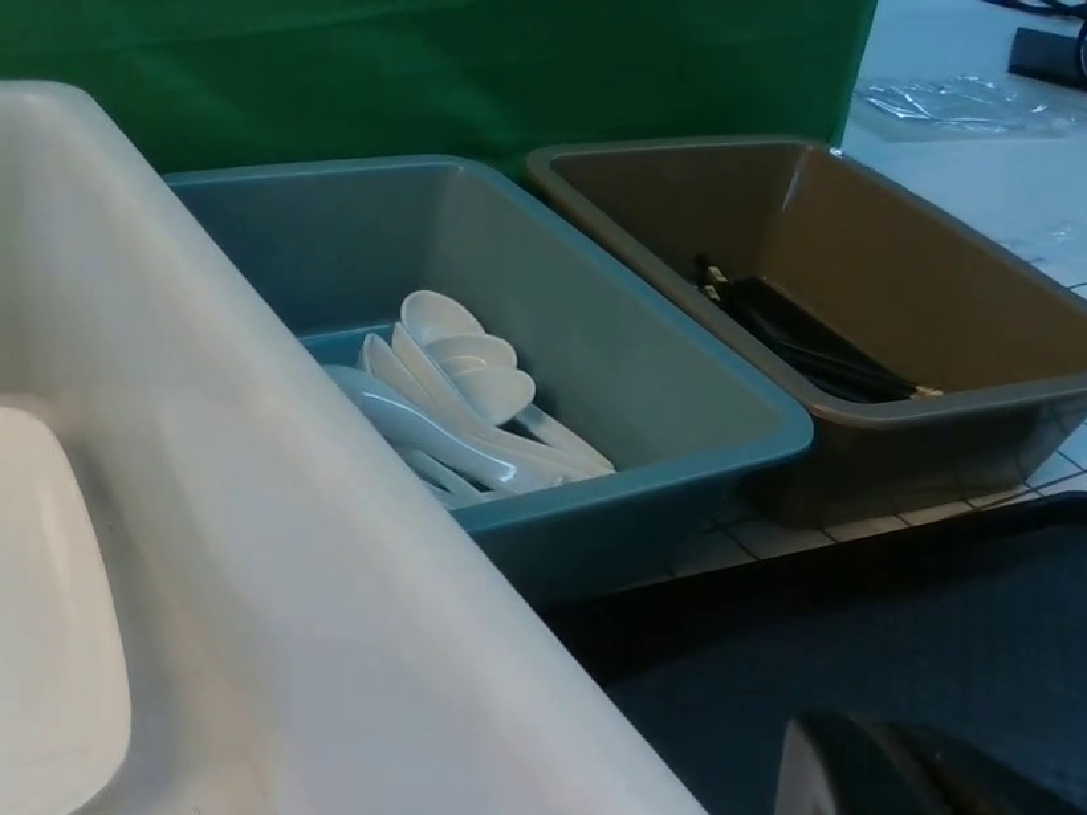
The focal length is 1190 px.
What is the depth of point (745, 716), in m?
0.47
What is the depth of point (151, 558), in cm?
48.9
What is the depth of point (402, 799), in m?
0.33
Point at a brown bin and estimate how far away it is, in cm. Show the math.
Position in the image: (943, 306)
Opposite edges: (531, 157), (1029, 472)
Apparent span = sqrt((1029 - 531)^2 + (472 - 157)^2) = 589 px
Physical span ≈ 31.5 cm
Depth = focal length * physical span / apparent span = 1190 * 31.5 / 589 = 63.6 cm
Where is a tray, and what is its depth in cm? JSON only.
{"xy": [1042, 627], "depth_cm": 54.1}
